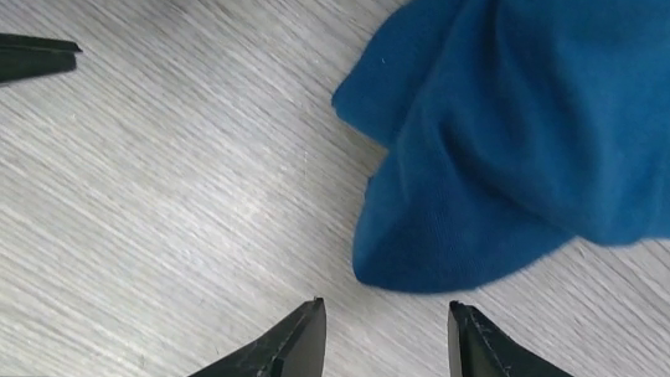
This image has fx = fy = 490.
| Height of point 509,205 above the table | 42 millimetres |
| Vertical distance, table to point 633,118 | 35 millimetres |
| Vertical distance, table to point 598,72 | 47 millimetres |
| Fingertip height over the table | 26 millimetres |
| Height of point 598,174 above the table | 48 millimetres |
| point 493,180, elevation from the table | 45 millimetres |
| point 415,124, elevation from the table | 39 millimetres |
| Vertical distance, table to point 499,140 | 48 millimetres |
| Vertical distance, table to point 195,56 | 0 millimetres |
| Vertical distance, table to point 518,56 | 47 millimetres |
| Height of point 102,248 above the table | 0 millimetres |
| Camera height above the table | 155 millimetres |
